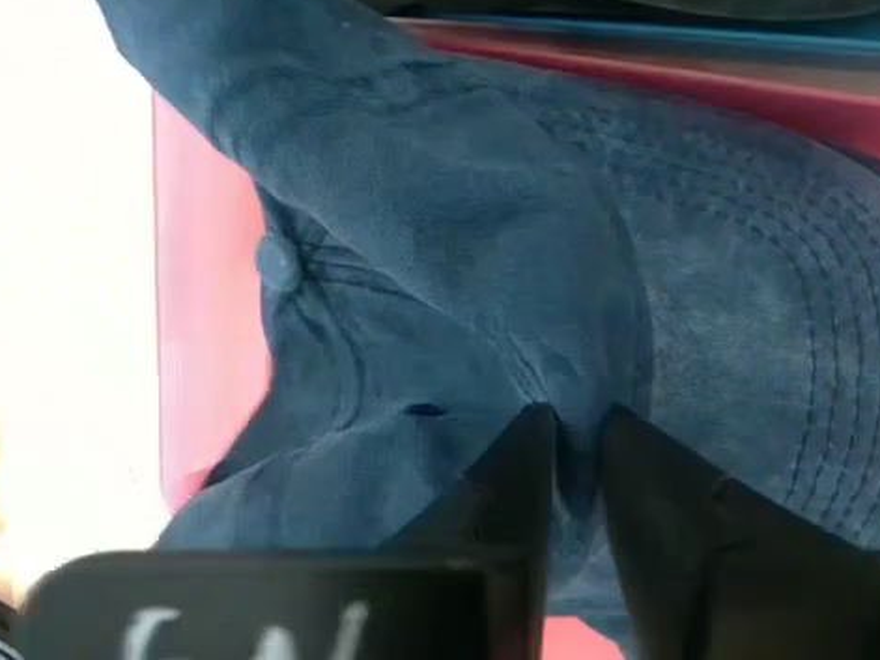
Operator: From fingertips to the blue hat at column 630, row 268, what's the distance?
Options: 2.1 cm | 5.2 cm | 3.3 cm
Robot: 3.3 cm
